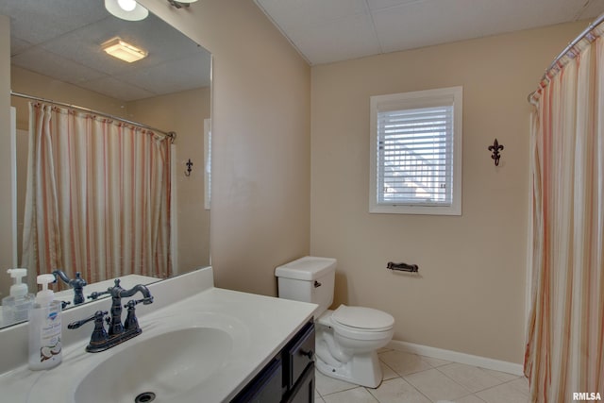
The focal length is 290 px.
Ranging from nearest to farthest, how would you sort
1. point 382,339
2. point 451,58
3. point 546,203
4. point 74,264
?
1. point 74,264
2. point 546,203
3. point 382,339
4. point 451,58

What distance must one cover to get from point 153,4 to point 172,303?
1182 mm

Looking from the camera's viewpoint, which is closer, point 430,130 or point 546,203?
point 546,203

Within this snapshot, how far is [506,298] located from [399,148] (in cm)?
132

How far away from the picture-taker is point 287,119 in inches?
84.0

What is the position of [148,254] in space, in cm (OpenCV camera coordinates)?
(-62, 21, 116)

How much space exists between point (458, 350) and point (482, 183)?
4.14ft

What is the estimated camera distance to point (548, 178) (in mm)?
1480

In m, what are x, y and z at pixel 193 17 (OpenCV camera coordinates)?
(-0.48, -0.82, 1.28)

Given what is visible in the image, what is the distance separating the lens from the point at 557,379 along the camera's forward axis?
3.97ft

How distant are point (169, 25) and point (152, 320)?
1.16 m

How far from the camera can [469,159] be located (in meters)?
2.08

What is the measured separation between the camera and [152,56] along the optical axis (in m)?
1.16

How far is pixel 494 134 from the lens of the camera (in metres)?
2.02

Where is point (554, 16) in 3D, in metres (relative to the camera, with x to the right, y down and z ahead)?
(1.59, -1.16, 1.79)

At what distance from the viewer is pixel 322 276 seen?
2.01m

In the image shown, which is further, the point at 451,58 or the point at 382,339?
the point at 451,58

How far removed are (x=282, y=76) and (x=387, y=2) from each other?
0.79 metres

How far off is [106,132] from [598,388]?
1.87 metres

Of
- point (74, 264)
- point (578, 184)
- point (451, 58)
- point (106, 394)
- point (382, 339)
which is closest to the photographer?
point (106, 394)

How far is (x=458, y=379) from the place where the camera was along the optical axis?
1.93 metres

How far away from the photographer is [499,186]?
2016 millimetres

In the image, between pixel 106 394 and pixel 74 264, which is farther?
pixel 74 264
